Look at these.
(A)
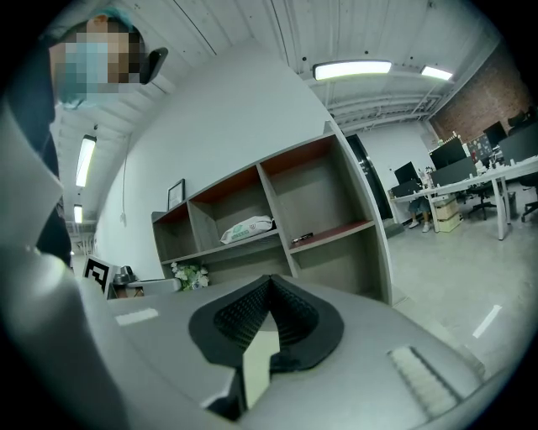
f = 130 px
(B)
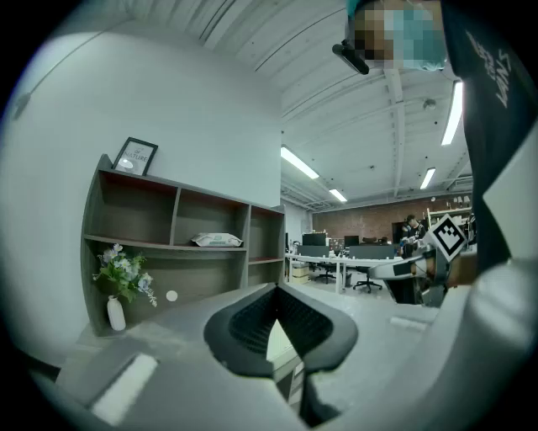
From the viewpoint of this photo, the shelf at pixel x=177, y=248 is 36.1 centimeters away.
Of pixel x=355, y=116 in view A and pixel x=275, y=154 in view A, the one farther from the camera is pixel x=355, y=116 in view A.
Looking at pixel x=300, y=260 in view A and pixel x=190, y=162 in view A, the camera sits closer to pixel x=300, y=260 in view A.
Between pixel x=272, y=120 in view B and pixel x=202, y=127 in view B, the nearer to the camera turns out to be pixel x=202, y=127 in view B.
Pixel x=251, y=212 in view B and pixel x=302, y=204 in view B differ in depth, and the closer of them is pixel x=251, y=212 in view B.
